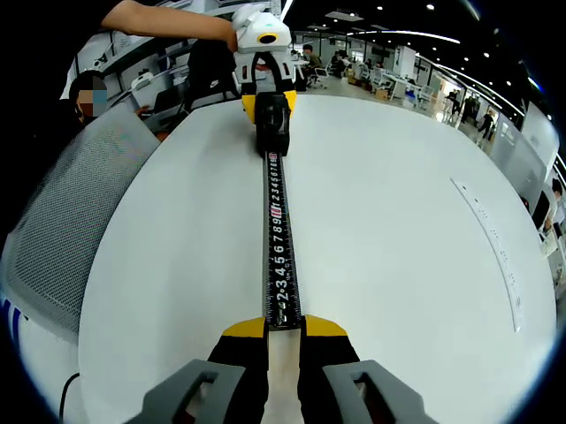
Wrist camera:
When you look at this picture and think about how far things are from the camera, which would you say is nearer, point <174, 107> or point <348, 306>? Return JSON. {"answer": "point <348, 306>"}
When you look at this picture and think about how far things are from the camera, which would you say is nearer, point <313, 185> or point <401, 266>? Return JSON. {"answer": "point <401, 266>"}
When you look at this picture and think about how far things are from the camera, which would you say is nearer, point <175, 343> or point <226, 243>? Return JSON. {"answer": "point <175, 343>"}
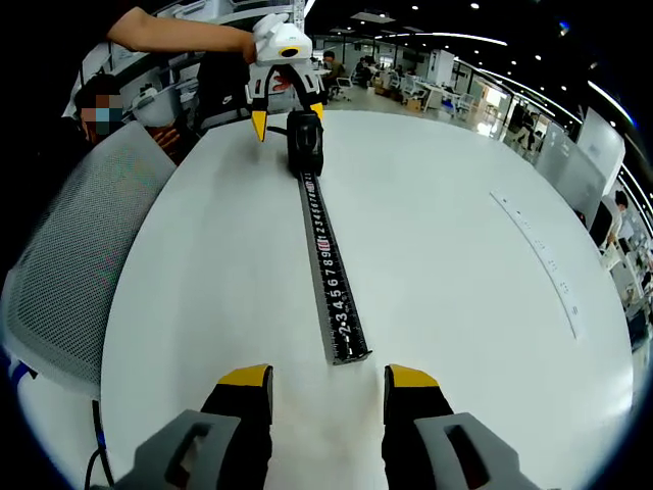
When you look at this picture and think about how far things are from the camera, which would you say is nearer, point <410, 207> or point <239, 128>? Return JSON. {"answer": "point <410, 207>"}
When you look at this picture and think about how far things are from the camera, which would you say is nearer, point <217, 256> or point <438, 109>? Return JSON. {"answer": "point <217, 256>"}
